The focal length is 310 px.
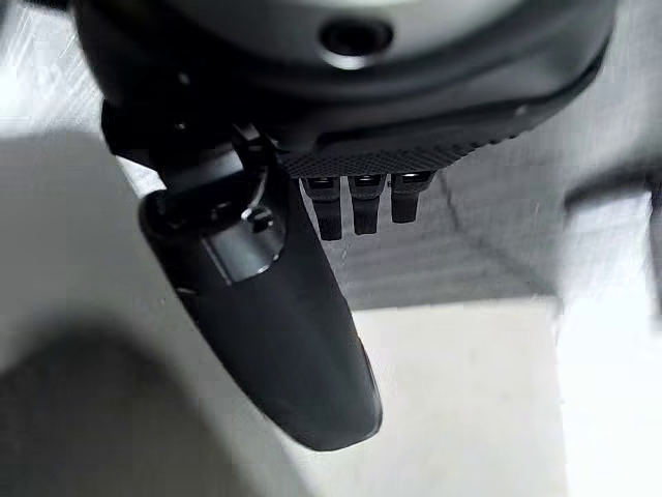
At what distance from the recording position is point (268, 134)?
0.055 metres

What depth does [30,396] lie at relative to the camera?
12.7 centimetres

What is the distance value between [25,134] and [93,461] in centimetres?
16.6

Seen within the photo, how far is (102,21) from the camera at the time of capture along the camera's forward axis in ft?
0.126

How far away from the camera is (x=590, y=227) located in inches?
22.26

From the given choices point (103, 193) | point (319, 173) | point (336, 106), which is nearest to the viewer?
point (336, 106)

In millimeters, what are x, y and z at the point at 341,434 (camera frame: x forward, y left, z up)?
(90, -4, -51)

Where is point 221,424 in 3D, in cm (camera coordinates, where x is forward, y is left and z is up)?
(16.7, 5.8, -8.9)

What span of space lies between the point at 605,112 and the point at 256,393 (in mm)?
651

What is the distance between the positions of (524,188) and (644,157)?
0.168 metres

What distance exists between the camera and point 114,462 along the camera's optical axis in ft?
0.325

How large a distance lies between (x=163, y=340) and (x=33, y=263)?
71mm

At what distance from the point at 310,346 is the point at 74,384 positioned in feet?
0.297

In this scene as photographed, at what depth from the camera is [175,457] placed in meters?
0.114

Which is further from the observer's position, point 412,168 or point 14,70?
point 14,70

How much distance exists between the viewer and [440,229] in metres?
0.697

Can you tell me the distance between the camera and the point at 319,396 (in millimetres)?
81

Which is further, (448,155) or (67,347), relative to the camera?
(67,347)

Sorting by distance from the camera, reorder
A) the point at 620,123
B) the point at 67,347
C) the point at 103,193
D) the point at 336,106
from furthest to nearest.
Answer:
the point at 620,123 > the point at 103,193 > the point at 67,347 > the point at 336,106

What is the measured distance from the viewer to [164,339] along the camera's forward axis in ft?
0.595

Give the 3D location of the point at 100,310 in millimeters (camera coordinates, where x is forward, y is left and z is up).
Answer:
(158, 117, -26)

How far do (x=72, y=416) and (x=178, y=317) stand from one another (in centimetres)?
9.9
